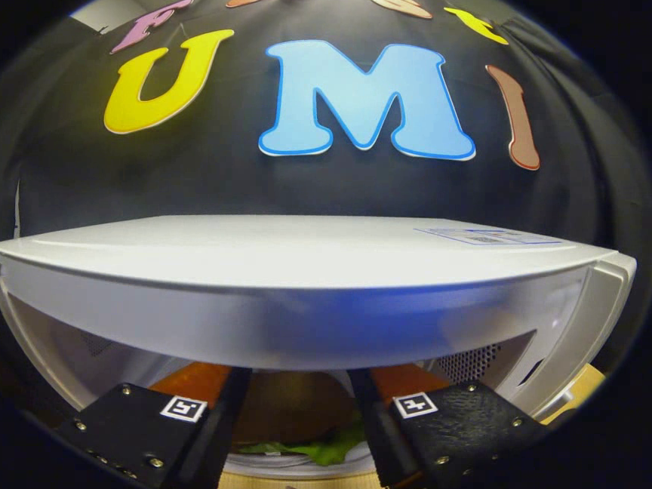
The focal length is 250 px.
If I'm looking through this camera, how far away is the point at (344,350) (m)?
0.061 m

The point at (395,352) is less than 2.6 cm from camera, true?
no

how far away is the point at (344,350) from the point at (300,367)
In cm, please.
1.4 cm

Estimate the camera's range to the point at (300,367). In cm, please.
6.2 cm

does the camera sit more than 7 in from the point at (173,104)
yes

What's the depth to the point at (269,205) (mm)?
350 mm

